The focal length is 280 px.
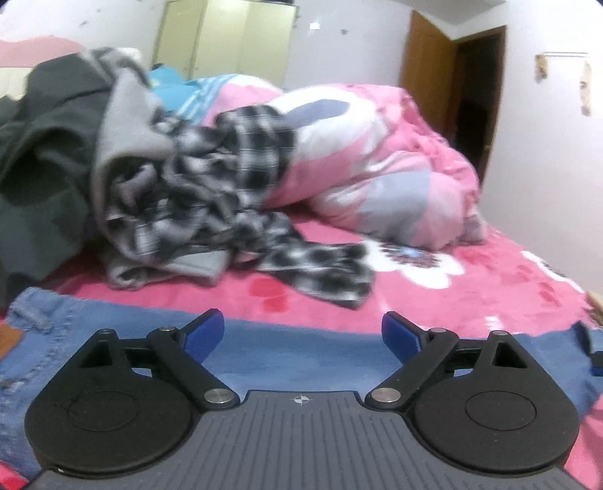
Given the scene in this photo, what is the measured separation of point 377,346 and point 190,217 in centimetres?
25.6

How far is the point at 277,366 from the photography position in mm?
201

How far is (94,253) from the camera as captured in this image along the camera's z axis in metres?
0.312

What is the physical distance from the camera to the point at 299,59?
6.869 feet

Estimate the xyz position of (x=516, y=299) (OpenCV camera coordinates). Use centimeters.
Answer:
(40.6, 9.7, 42.1)

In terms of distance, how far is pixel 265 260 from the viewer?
39.3 centimetres

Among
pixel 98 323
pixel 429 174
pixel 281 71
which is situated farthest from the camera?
pixel 281 71

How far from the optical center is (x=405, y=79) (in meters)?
1.921

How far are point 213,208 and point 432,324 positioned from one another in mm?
317

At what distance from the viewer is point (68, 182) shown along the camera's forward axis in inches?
8.13

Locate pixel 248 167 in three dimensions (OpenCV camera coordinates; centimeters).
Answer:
(-8.0, -11.9, 40.4)

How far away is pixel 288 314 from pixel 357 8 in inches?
110.73

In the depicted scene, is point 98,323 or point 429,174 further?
point 429,174

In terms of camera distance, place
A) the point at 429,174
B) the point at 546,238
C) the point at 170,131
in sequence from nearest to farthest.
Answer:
1. the point at 170,131
2. the point at 429,174
3. the point at 546,238

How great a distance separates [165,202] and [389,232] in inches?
16.31

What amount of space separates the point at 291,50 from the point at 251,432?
267.7 cm

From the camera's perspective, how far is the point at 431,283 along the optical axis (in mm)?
430

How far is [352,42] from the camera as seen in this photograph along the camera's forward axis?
2.043 m

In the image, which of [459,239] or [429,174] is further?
[459,239]

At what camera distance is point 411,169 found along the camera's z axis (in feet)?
2.118

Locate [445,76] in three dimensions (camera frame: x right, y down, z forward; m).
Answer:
(1.359, -1.639, 2.086)

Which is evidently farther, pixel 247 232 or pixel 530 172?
pixel 530 172

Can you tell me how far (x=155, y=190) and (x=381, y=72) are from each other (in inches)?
101.87
